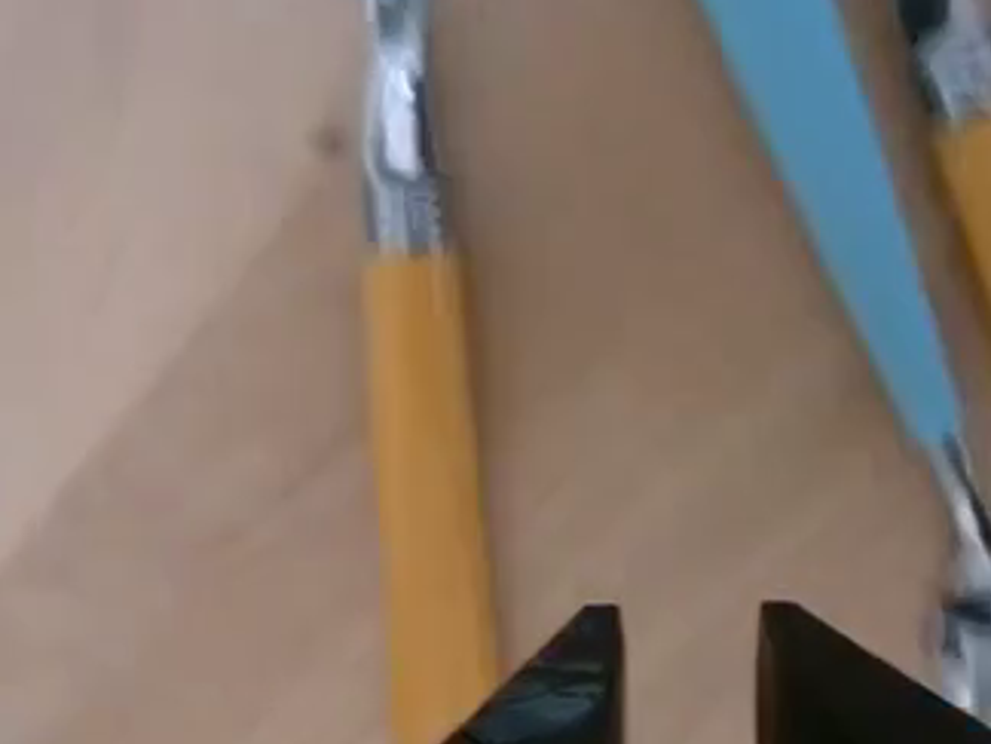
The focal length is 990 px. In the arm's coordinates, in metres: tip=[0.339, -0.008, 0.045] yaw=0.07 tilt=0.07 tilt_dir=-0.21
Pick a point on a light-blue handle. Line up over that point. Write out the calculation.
Light-blue handle: pixel (830, 120)
Going straight down, the gripper lands at: (627, 493)
Error right in the picture ≈ 0.025 m
Error up in the picture ≈ 0.055 m
Picture right, in the arm's axes = (cos(yaw), sin(yaw)) = (cos(0.07), sin(0.07)) = (0.998, 0.070)
Picture up, in the arm's axes = (-sin(yaw), cos(yaw)) = (-0.070, 0.998)
Move = error right × picture right + error up × picture up = 0.025 × (0.998, 0.070) + 0.055 × (-0.070, 0.998) = (0.021, 0.057) m
New position = tip + move = (0.339, -0.008) + (0.021, 0.057) = (0.360, 0.049) m
Distance to move = √(0.021² + 0.057²) = 0.061 m
Lined up to begin with (within 0.02 m)? 0.061 ≥ 0.02, so no
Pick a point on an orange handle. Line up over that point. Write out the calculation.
Orange handle: pixel (423, 445)
Going straight down, the gripper lands at: (627, 493)
Error right in the picture ≈ -0.030 m
Error up in the picture ≈ 0.011 m
Picture right, in the arm's axes = (cos(yaw), sin(yaw)) = (cos(0.07), sin(0.07)) = (0.998, 0.070)
Picture up, in the arm's axes = (-sin(yaw), cos(yaw)) = (-0.070, 0.998)
Move = error right × picture right + error up × picture up = -0.030 × (0.998, 0.070) + 0.011 × (-0.070, 0.998) = (-0.031, 0.009) m
New position = tip + move = (0.339, -0.008) + (-0.031, 0.009) = (0.308, 0.001) m
Distance to move = √((-0.031)² + 0.009²) = 0.032 m
Lined up to begin with (within 0.02 m)? 0.032 ≥ 0.02, so no
